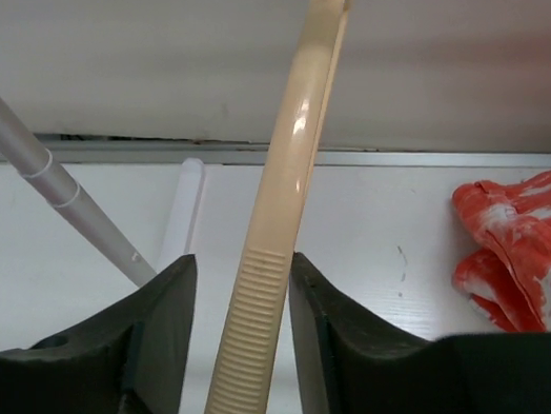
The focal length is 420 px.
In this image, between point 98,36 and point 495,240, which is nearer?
point 495,240

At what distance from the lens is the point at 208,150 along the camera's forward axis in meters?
0.601

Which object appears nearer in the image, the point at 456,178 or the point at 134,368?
the point at 134,368

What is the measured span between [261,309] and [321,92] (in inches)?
3.18

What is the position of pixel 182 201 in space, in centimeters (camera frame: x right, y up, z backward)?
(-12.0, 0.7, -52.9)

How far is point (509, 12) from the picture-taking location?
0.397 m

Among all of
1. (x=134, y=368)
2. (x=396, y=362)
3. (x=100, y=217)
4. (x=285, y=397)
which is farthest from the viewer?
(x=285, y=397)

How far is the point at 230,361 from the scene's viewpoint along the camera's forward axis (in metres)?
0.119

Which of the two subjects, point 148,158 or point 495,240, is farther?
point 148,158

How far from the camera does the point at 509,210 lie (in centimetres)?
38.6

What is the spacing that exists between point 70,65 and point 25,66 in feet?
0.211

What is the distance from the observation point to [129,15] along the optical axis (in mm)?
430

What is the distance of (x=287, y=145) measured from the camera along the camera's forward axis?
0.470 ft

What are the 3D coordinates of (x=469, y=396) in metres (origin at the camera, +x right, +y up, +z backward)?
(0.015, -0.014, -0.032)

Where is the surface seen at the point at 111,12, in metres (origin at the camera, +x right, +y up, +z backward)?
(-0.173, 0.206, -0.429)

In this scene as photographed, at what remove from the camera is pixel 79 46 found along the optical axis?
474 mm

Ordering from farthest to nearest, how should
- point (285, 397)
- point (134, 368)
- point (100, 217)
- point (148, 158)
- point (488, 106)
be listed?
point (148, 158), point (488, 106), point (285, 397), point (100, 217), point (134, 368)

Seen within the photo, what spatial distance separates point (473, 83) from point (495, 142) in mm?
121

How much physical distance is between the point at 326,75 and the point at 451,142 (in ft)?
1.539

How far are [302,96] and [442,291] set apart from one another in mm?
385

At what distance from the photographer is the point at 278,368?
44.6cm

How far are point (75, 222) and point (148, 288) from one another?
204mm

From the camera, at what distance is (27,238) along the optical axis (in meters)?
0.554
